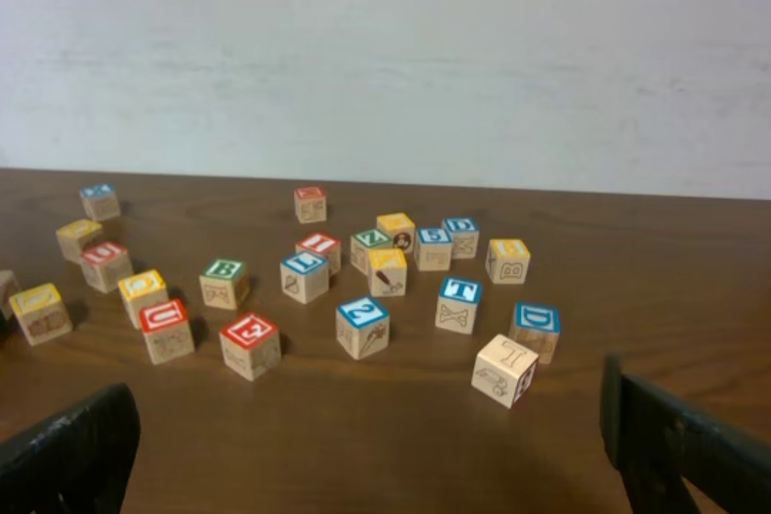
Q: hey, in this photo is the yellow-topped cube at 144,293 on the left or right side of the blue-lettered cube at 363,319?
A: left
Q: Is a gripper opening of 7.9 cm too small to fit around the red-lettered cube at 249,337? (yes/no)
A: no
Q: In the wrist camera's frame, what's the left/right, up/down and forward/back translation from the blue-lettered cube at 363,319 to the red-lettered cube at 249,337? In cm, please.
A: left 7.7 cm, down 1.0 cm, back 1.8 cm
